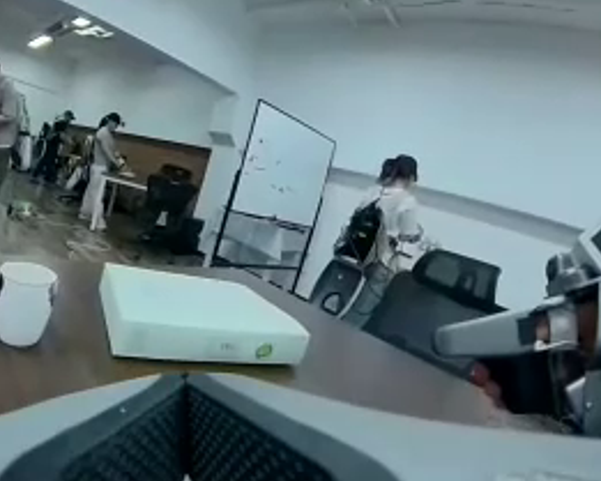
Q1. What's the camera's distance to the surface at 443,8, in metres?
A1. 2.811 metres

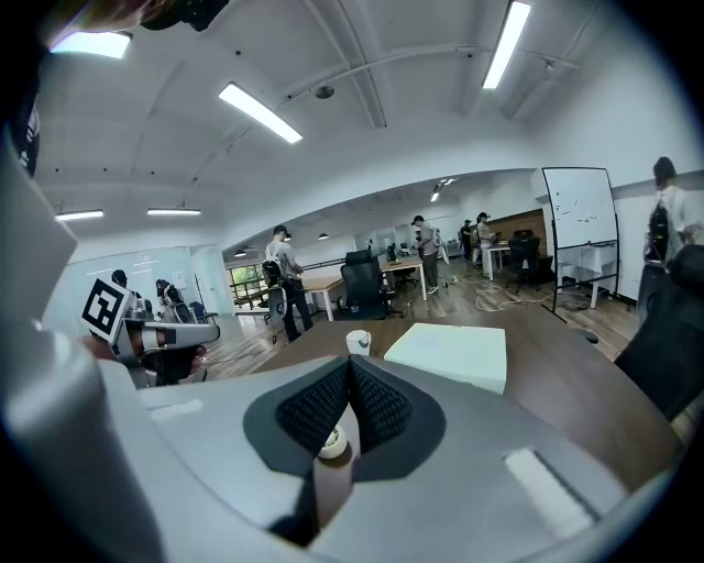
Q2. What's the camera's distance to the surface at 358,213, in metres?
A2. 5.328 metres

